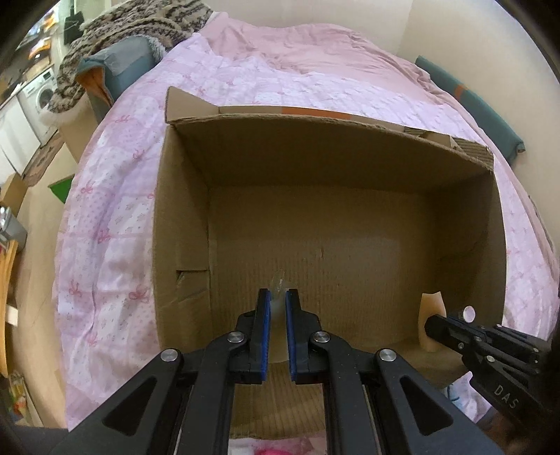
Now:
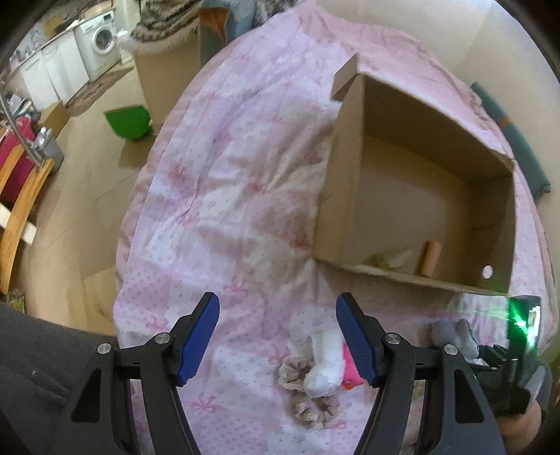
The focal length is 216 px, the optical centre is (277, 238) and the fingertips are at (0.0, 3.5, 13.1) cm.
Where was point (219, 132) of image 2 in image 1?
[101, 229]
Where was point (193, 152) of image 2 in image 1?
[79, 263]
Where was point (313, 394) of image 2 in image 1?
out of view
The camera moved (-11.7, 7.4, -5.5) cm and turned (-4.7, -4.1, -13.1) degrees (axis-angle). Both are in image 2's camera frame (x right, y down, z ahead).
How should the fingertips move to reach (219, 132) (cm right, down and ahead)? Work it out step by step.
Same point in image 1: (101, 229)
Lens distortion: too large to triangulate
Estimated depth ≈ 26.9 cm
Right of the camera ≈ -8.1 cm
Down from the camera ≈ -14.8 cm
Offset = (right, down, depth) − fingertips = (-8.1, -14.8, 26.9) − (0.0, 3.5, 13.1) = (-8.1, -18.3, 13.8) cm
Between the fingers? no
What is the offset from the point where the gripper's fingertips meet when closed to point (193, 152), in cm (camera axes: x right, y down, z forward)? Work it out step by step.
Same point in image 1: (79, 263)
Lens distortion: too large to triangulate
Estimated depth ≈ 25.0 cm
Right of the camera ≈ -10.9 cm
Down from the camera ≈ -11.2 cm
Offset = (right, down, depth) − fingertips = (-10.9, -11.2, 25.0) − (0.0, 3.5, 13.1) = (-10.9, -14.7, 11.9) cm
Between the fingers? no
